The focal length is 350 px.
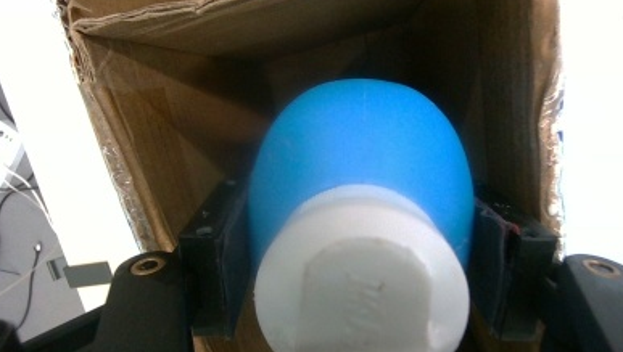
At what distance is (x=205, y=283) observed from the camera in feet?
0.232

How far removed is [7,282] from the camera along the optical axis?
1.146 meters

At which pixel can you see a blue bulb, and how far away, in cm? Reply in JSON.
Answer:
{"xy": [361, 167], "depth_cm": 7.3}

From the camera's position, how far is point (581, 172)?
228 mm

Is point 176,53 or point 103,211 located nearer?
point 176,53

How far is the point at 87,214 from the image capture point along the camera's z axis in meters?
0.305

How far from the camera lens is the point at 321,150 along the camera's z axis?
7.7 cm

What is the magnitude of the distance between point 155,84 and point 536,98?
0.324 feet

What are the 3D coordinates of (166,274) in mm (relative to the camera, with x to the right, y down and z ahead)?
(-27, 18, 65)

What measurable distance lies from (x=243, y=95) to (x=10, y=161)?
119.5 cm

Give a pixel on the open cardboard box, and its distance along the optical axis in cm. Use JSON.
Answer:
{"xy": [160, 143], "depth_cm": 10.1}

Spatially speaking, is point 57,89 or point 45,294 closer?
point 57,89

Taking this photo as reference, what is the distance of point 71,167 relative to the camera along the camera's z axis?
29.6 centimetres

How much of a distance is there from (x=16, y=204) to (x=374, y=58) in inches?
50.15

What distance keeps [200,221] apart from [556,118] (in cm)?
7.7

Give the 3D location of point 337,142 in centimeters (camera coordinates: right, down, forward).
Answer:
(0.6, -0.7, 7.7)

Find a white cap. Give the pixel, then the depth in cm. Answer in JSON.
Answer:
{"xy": [364, 291], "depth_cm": 5.6}

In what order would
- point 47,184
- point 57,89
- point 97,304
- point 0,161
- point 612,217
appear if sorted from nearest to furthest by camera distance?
point 612,217 → point 57,89 → point 47,184 → point 97,304 → point 0,161

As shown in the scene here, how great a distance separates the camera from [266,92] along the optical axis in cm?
23.0

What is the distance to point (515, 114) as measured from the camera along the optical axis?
79 millimetres
